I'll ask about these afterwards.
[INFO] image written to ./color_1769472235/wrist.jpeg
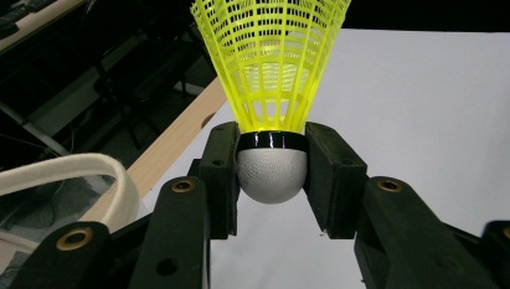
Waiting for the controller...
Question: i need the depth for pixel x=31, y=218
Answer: 1361 mm

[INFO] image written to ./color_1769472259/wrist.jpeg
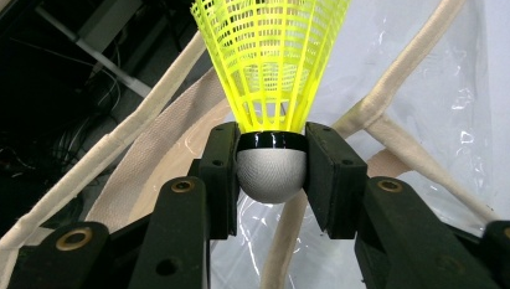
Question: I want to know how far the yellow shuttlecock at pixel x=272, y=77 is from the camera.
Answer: 83 mm

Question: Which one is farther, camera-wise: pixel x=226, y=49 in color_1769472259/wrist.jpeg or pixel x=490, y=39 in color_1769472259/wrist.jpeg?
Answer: pixel x=490, y=39 in color_1769472259/wrist.jpeg

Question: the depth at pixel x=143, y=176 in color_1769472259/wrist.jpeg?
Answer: 201 mm

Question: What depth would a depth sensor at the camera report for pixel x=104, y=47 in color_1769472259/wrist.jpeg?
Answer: 1382 mm

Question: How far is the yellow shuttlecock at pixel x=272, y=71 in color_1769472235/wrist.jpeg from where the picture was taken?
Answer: 82 mm

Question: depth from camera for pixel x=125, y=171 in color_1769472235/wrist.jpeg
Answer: 102 mm

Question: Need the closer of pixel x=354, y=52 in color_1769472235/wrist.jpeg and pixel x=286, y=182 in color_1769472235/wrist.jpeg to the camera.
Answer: pixel x=286, y=182 in color_1769472235/wrist.jpeg

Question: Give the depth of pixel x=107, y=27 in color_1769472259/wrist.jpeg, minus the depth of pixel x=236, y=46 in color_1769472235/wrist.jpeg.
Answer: 1253 mm

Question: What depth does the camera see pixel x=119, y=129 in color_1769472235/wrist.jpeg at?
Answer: 1638 mm

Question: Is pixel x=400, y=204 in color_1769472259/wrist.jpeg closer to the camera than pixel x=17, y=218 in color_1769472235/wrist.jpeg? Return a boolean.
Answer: true

